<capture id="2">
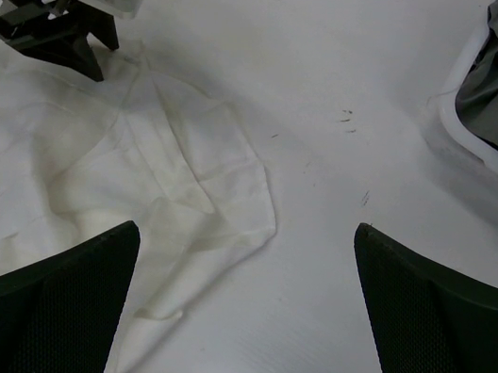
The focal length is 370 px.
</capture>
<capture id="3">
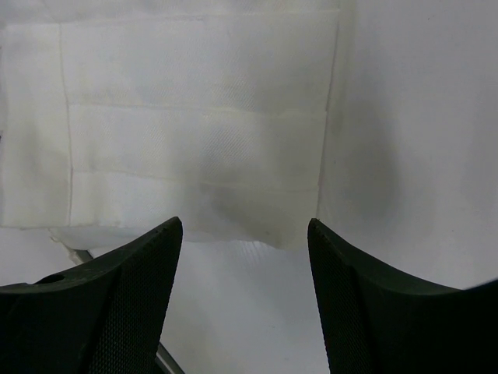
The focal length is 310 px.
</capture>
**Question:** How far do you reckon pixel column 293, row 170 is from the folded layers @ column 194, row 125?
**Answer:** 2.4 inches

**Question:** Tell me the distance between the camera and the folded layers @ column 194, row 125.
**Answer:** 6.7 inches

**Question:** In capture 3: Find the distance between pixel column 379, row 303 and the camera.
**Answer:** 2.4 inches

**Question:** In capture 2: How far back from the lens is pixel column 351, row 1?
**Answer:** 17.0 inches

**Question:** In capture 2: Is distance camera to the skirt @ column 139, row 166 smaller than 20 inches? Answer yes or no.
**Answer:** yes

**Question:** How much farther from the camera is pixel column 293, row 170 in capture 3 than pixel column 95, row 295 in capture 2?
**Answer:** 2.6 inches

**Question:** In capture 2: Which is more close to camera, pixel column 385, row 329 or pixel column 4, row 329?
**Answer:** pixel column 4, row 329

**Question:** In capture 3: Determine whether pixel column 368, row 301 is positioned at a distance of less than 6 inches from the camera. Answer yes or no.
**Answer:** yes

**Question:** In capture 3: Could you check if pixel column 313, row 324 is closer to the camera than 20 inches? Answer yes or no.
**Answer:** yes

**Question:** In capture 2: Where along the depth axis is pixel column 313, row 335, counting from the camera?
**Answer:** 14.5 inches

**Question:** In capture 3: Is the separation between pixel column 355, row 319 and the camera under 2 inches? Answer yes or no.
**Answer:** no

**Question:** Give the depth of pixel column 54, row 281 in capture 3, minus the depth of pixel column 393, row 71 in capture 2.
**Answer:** -13.7 inches

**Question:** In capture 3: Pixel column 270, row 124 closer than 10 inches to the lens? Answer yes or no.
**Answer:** yes

